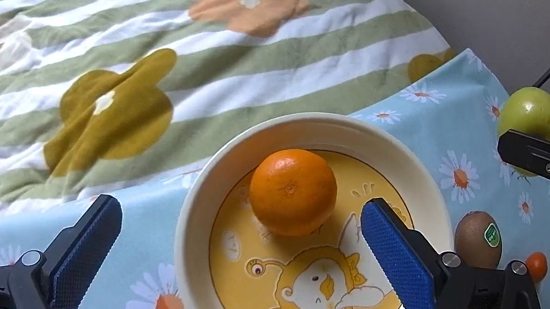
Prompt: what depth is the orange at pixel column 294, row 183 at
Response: 6.6 inches

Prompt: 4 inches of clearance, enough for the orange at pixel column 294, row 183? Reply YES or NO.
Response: YES

